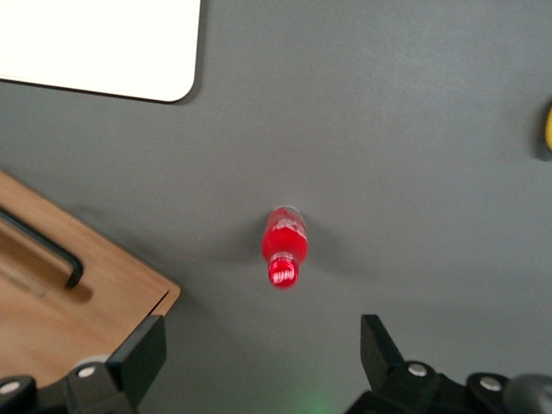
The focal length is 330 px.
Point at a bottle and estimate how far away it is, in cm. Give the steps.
Position in the image: (285, 246)
Edge pixels: (261, 247), (307, 247)
Span in the image = 307 - 261 = 46 px
Actual span ≈ 4.6 cm
Depth = focal length * actual span / span in the image = 330 * 4.6 / 46 = 33.0 cm
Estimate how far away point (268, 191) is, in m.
0.456
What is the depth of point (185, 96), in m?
0.431
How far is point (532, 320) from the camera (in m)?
0.496
